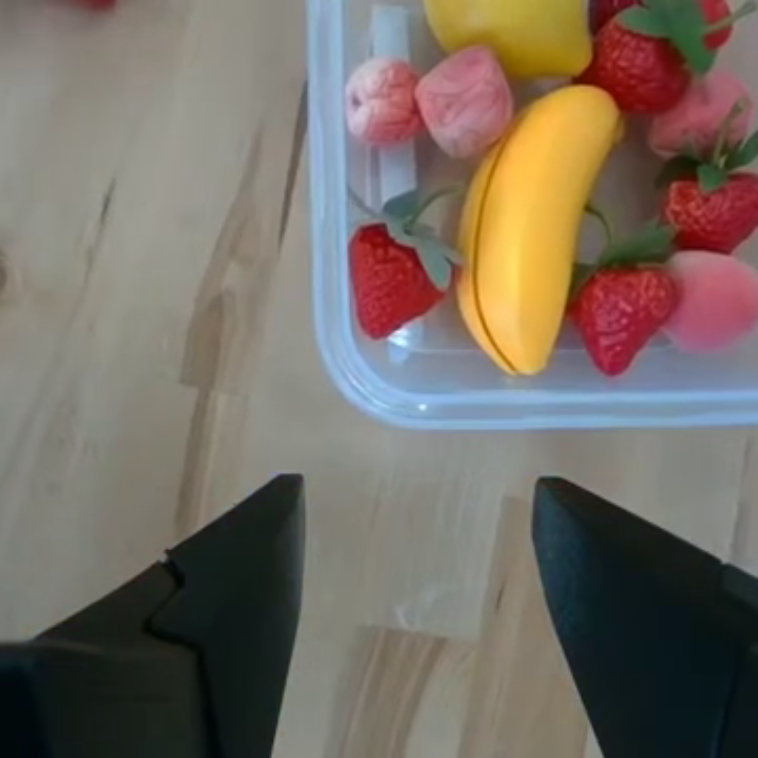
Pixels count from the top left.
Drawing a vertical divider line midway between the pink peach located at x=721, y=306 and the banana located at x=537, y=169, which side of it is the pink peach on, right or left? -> right
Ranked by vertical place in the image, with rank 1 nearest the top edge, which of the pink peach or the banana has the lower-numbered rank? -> the banana
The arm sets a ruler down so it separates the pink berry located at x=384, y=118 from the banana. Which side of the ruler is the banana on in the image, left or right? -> right
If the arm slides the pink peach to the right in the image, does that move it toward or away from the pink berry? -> away from
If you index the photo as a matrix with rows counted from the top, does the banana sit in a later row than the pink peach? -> no
